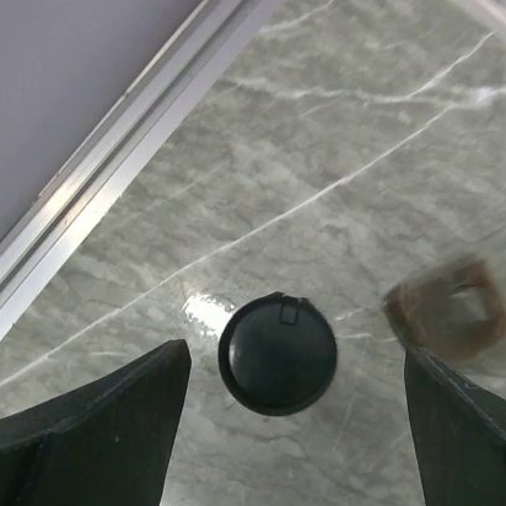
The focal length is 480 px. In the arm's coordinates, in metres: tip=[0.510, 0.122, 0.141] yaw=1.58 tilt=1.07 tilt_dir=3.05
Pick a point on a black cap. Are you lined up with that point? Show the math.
Black cap: at (276, 344)
Going straight down, the gripper lands at: (291, 357)
Error right in the picture ≈ -0.004 m
Error up in the picture ≈ 0.004 m
Picture right, in the arm's axes = (cos(yaw), sin(yaw)) = (cos(1.58), sin(1.58)) = (-0.009, 1.000)
Picture up, in the arm's axes = (-sin(yaw), cos(yaw)) = (-1.000, -0.009)
Move = error right × picture right + error up × picture up = -0.004 × (-0.009, 1.000) + 0.004 × (-1.000, -0.009) = (-0.004, -0.004) m
Target = tip + move = (0.510, 0.122) + (-0.004, -0.004) = (0.506, 0.118) m
Distance to move = √((-0.004)² + (-0.004)²) = 0.006 m
Lined up (within 0.02 m)? 0.006 < 0.02, so yes
